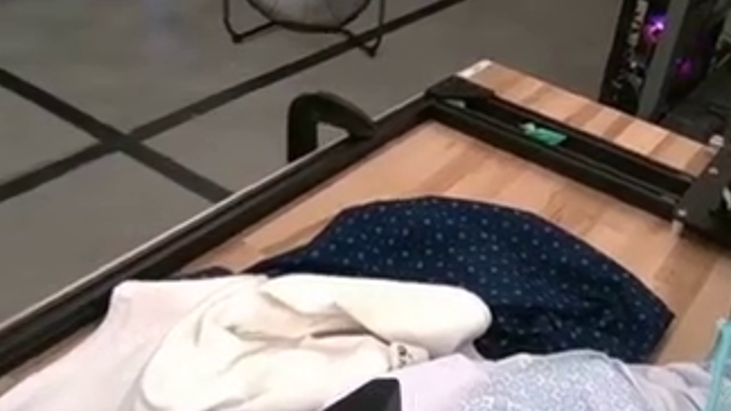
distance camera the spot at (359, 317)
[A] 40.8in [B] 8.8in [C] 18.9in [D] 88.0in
C

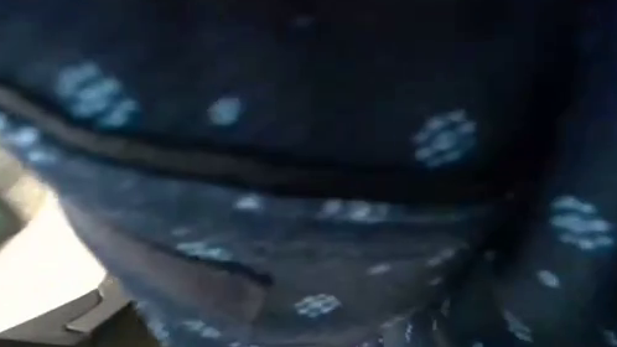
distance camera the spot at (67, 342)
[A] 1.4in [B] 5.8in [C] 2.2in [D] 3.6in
C

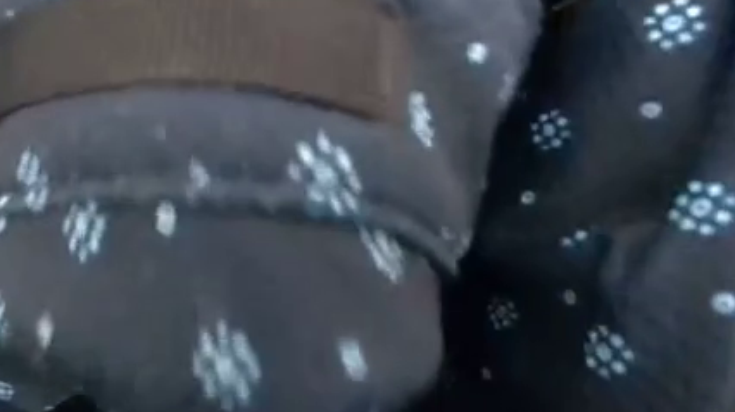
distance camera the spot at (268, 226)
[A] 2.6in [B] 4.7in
A

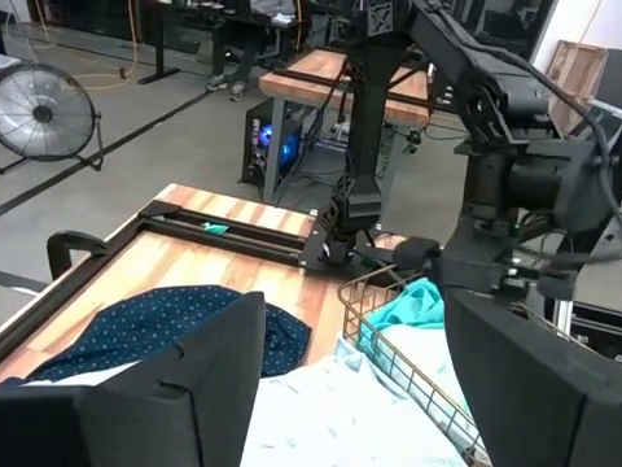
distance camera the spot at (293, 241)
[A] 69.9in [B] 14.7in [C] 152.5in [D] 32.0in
D

